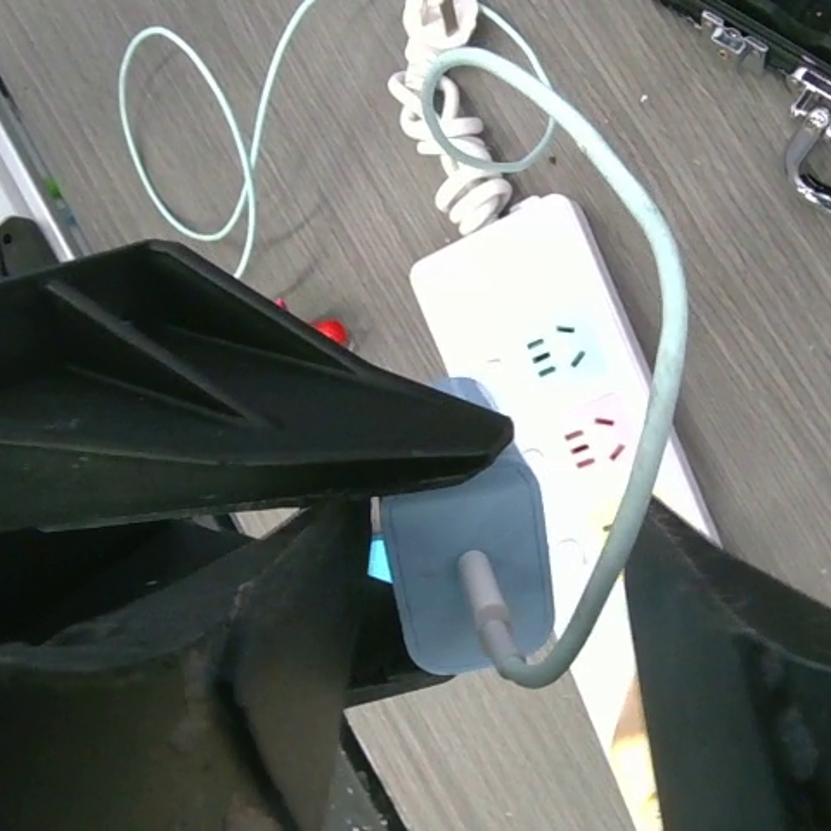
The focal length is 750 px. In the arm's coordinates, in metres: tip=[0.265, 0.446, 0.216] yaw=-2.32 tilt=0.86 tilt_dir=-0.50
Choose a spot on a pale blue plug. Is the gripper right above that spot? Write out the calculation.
Pale blue plug: pixel (457, 546)
Spot straight below the gripper: (494, 502)
Gap right in the picture ≈ 0.002 m
Gap up in the picture ≈ -0.002 m
Picture right, in the arm's axes = (cos(yaw), sin(yaw)) = (cos(-2.32), sin(-2.32)) = (-0.681, -0.732)
Picture up, in the arm's axes = (-sin(yaw), cos(yaw)) = (0.732, -0.681)
Move = gap right · picture right + gap up · picture up = 0.002 · (-0.681, -0.732) + (-0.002) · (0.732, -0.681) = (-0.003, 0.000) m
New position = tip + move = (0.265, 0.446) + (-0.003, 0.000) = (0.262, 0.446) m
Length of the move = √((-0.003)² + 0.000²) = 0.003 m
Lined up (within 0.02 m)? 0.003 < 0.02, so yes
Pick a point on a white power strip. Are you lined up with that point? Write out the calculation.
White power strip: pixel (551, 329)
Spot straight below the gripper: (494, 502)
Gap right in the picture ≈ -0.027 m (measured parallel to the ground, though from here the point appears right of the landing spot)
Gap up in the picture ≈ 0.045 m
Picture right, in the arm's axes = (cos(yaw), sin(yaw)) = (cos(-2.32), sin(-2.32)) = (-0.681, -0.732)
Picture up, in the arm's axes = (-sin(yaw), cos(yaw)) = (0.732, -0.681)
Move = gap right · picture right + gap up · picture up = -0.027 · (-0.681, -0.732) + 0.045 · (0.732, -0.681) = (0.051, -0.011) m
New position = tip + move = (0.265, 0.446) + (0.051, -0.011) = (0.316, 0.435) m
Length of the move = √(0.051² + (-0.011)²) = 0.052 m
Lined up (within 0.02 m)? 0.052 ≥ 0.02, so no
